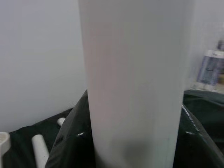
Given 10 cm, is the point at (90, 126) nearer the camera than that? Yes.
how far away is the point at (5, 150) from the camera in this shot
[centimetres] Approximately 42.6 cm.
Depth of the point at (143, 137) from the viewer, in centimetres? Approximately 5.6 cm.
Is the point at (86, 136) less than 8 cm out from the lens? Yes.
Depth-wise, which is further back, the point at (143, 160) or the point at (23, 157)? The point at (23, 157).
